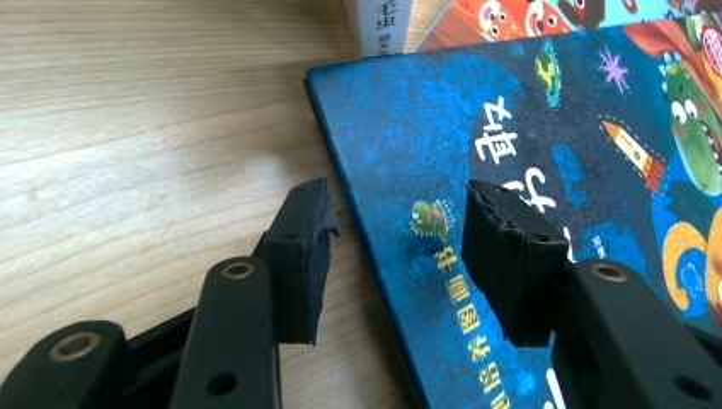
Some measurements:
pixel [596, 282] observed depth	0.06 metres
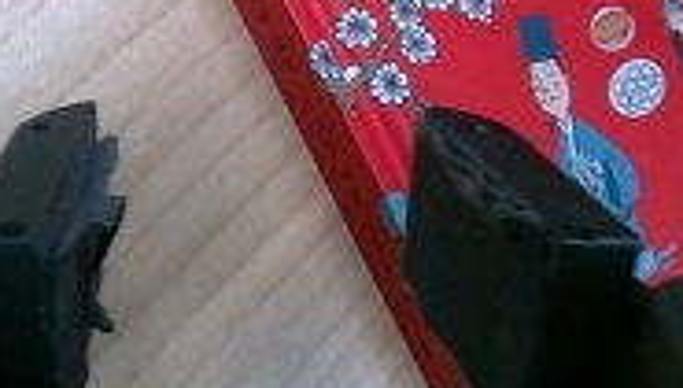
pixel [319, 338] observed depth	0.13 metres
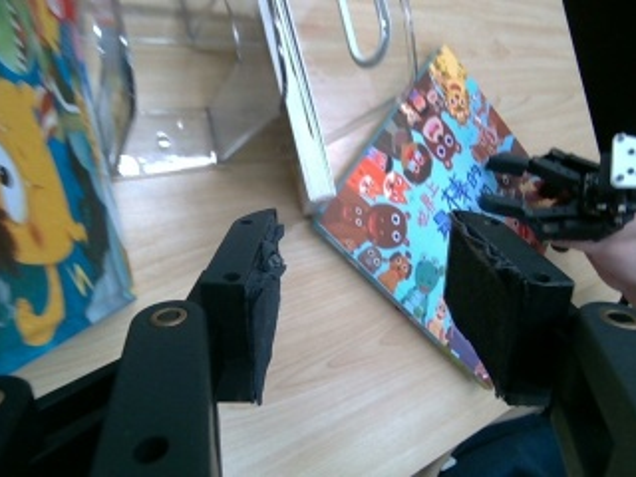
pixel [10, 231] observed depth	0.17 metres
